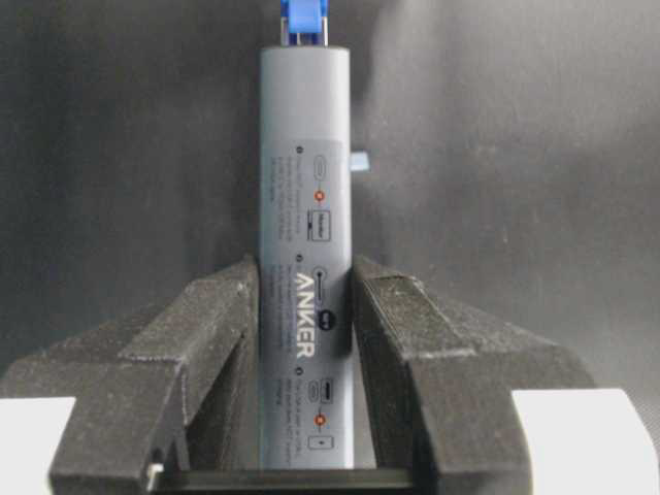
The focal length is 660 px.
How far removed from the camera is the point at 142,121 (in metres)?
0.186

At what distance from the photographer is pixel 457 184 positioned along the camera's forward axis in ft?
0.630

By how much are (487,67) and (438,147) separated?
0.027 metres

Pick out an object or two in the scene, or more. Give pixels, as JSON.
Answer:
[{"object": "hub", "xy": [304, 237]}]

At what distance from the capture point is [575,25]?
7.44 inches

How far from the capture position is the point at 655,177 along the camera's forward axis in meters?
0.193

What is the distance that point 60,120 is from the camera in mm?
185

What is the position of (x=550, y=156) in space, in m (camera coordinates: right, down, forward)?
(0.068, -0.026, 0.193)

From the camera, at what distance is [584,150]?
19.3cm

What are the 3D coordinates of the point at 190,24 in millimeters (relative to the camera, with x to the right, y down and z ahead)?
(-36, -61, 183)

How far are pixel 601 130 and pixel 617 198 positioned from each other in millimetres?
21

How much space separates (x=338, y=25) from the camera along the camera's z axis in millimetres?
186

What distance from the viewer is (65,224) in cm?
18.7

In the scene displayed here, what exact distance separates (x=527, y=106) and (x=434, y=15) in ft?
0.124

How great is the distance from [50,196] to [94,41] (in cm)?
4.5
